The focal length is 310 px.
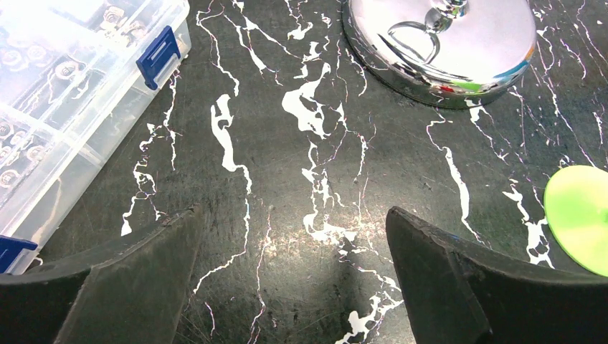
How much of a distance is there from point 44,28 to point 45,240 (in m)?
0.106

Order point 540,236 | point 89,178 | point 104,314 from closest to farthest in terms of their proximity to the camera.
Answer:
1. point 104,314
2. point 89,178
3. point 540,236

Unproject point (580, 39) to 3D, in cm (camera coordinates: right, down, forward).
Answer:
(24.0, -11.5, 26.1)

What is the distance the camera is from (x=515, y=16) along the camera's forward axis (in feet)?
0.760

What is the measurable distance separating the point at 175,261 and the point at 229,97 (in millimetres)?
115

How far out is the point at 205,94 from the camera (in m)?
0.196

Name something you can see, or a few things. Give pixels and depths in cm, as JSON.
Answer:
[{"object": "shorter loop stand", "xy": [440, 50], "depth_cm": 21.3}]

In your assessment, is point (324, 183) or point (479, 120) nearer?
point (324, 183)

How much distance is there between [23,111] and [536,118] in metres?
0.313

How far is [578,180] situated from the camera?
208mm

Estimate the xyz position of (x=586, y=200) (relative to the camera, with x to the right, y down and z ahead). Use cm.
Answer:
(19.0, 1.7, 20.2)

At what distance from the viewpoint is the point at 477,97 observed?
0.212m

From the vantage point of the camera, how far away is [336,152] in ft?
0.638

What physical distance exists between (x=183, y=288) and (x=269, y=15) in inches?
7.57

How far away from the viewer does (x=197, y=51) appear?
206 mm

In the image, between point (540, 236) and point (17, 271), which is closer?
point (17, 271)

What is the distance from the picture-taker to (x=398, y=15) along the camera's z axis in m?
0.220

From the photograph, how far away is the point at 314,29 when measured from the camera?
0.226m
